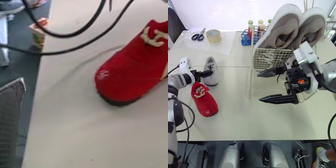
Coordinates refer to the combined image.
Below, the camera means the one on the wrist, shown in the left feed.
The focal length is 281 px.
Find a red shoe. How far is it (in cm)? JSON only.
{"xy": [149, 59], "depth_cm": 35.6}
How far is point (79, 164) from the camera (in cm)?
30.8
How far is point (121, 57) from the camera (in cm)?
37.2
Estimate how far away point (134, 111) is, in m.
0.356
